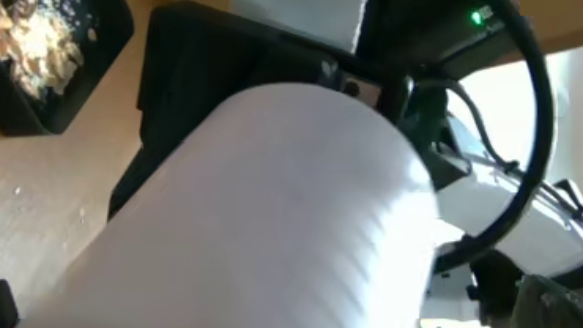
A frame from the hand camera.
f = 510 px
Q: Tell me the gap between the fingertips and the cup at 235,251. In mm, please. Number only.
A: 17
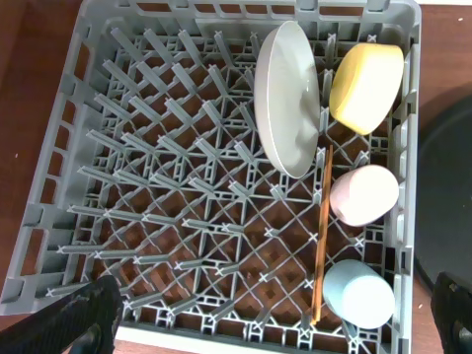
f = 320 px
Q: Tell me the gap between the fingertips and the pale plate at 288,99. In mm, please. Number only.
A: 361
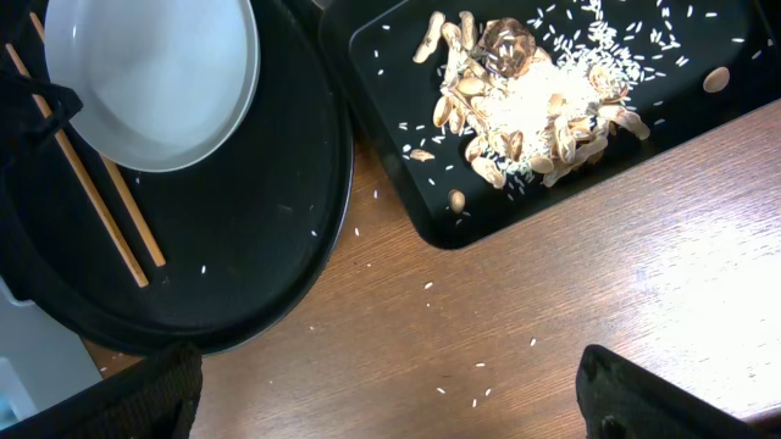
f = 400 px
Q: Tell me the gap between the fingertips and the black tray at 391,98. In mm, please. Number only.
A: 241
